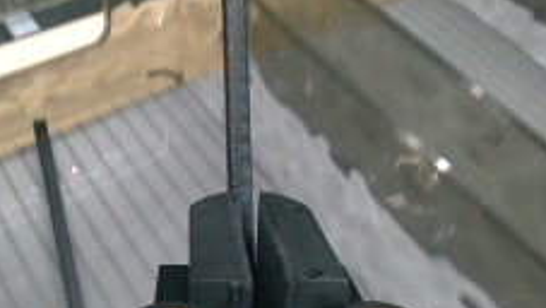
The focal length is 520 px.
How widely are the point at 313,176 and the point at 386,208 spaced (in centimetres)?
3.5

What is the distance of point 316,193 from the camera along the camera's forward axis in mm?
239

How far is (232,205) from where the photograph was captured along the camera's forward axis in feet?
0.315

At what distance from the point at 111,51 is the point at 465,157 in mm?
157

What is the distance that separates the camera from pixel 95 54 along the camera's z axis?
0.237 meters

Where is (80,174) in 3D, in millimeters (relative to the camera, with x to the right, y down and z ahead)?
(-86, 9, 224)

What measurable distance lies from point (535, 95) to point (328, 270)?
272 millimetres

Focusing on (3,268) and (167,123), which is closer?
(3,268)

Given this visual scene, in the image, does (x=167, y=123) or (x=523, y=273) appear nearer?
(x=523, y=273)

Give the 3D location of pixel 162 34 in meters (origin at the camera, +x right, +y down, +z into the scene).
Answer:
(-0.053, -0.057, 0.250)

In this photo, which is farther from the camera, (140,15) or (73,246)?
(140,15)

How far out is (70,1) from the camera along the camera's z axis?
219 millimetres

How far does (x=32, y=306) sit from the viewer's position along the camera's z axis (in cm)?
18.2

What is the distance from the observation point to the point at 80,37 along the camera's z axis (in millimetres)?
229

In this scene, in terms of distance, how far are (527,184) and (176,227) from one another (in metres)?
0.128

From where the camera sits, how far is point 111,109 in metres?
0.250

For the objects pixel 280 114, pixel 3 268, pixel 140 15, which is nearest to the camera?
pixel 3 268

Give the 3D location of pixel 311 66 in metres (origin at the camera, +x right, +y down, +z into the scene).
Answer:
(0.016, -0.039, 0.245)

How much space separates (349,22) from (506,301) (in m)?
0.123

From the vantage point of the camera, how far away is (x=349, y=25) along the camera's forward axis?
8.54 inches

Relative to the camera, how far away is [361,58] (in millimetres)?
219

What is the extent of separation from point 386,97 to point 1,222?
16.4 centimetres

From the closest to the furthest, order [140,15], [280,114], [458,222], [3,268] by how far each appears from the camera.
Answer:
[3,268]
[458,222]
[140,15]
[280,114]
